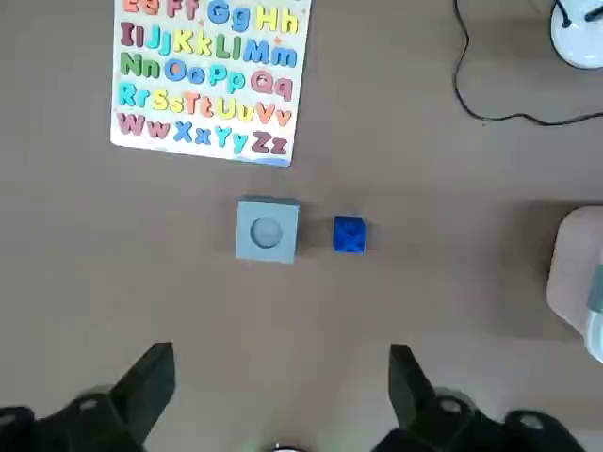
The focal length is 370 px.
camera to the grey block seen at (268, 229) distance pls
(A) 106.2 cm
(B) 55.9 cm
(B) 55.9 cm
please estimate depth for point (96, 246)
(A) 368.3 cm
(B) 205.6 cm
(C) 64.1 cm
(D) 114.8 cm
(C) 64.1 cm
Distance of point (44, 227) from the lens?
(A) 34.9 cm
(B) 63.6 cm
(B) 63.6 cm
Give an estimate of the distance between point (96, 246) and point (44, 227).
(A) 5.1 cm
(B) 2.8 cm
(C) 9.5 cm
(C) 9.5 cm
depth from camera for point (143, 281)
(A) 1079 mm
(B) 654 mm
(B) 654 mm
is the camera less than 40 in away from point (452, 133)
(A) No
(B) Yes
(B) Yes
